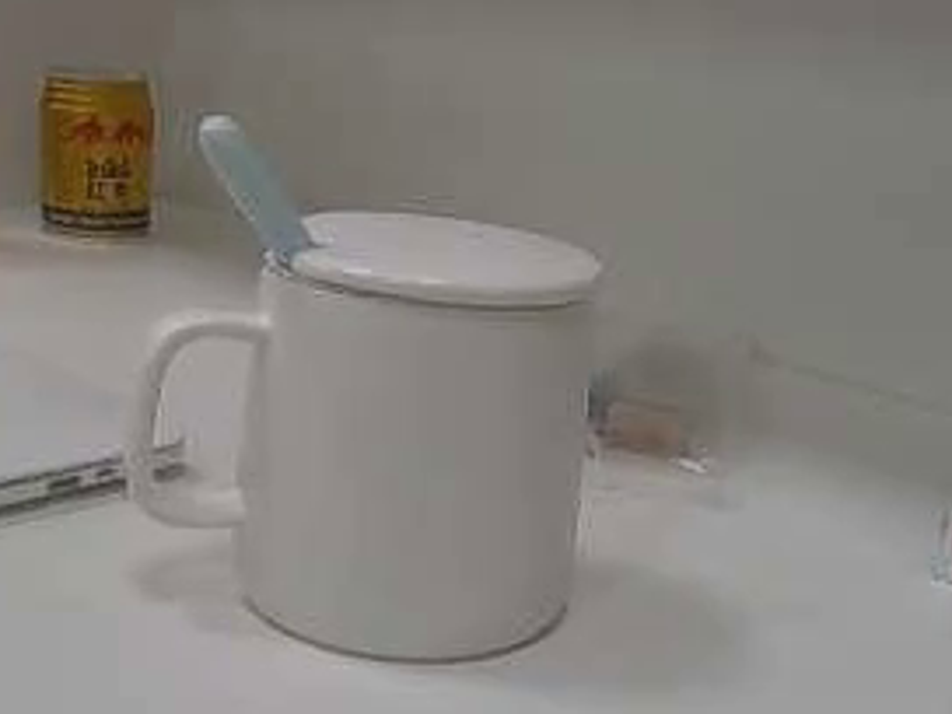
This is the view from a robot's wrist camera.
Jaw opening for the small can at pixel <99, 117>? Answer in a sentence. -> The real width of the small can at pixel <99, 117> is roughly 0.061 meters.
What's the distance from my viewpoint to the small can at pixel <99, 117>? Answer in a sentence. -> From the lens, the small can at pixel <99, 117> is about 0.757 meters away.
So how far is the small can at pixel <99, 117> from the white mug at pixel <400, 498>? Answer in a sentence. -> The small can at pixel <99, 117> and the white mug at pixel <400, 498> sit about 0.503 meters from each other.
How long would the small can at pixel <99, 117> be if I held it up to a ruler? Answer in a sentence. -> The physical length of the small can at pixel <99, 117> comes to roughly 0.090 meters.
